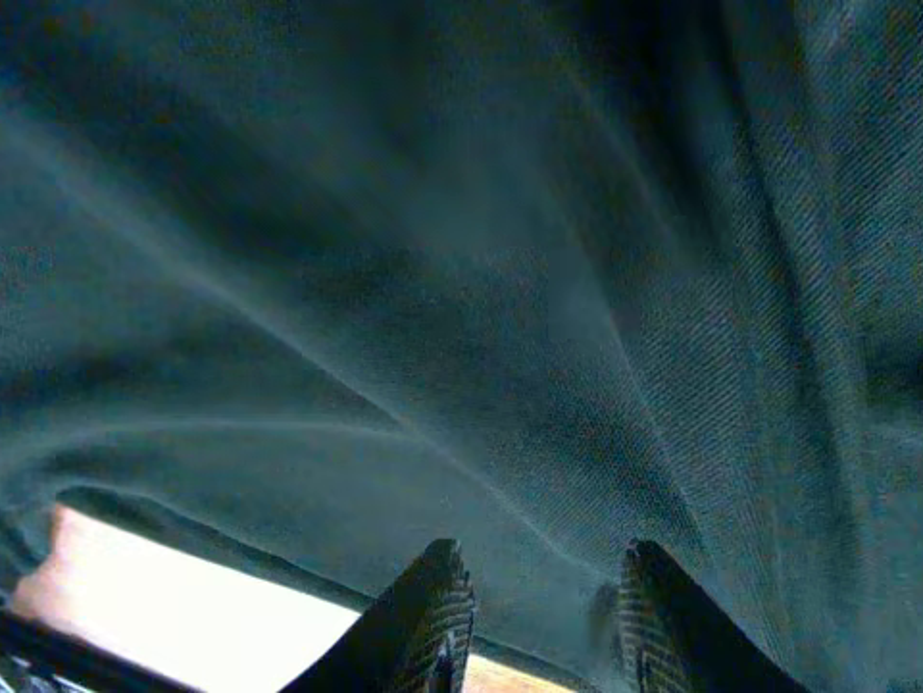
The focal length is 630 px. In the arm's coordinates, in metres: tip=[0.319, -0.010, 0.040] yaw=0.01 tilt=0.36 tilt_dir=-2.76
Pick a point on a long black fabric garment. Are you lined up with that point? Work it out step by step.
Long black fabric garment: at (541, 280)
Going straight down, the gripper lands at: (621, 387)
Gap right in the picture ≈ -0.019 m
Gap up in the picture ≈ 0.022 m
Picture right, in the arm's axes = (cos(yaw), sin(yaw)) = (cos(0.01), sin(0.01)) = (1.000, 0.010)
Picture up, in the arm's axes = (-sin(yaw), cos(yaw)) = (-0.010, 1.000)
Move = gap right · picture right + gap up · picture up = -0.019 · (1.000, 0.010) + 0.022 · (-0.010, 1.000) = (-0.019, 0.022) m
Goal = tip + move = (0.319, -0.010) + (-0.019, 0.022) = (0.300, 0.012) m
Distance to move = √((-0.019)² + 0.022²) = 0.029 m
Lined up (within 0.02 m)? 0.029 ≥ 0.02, so no
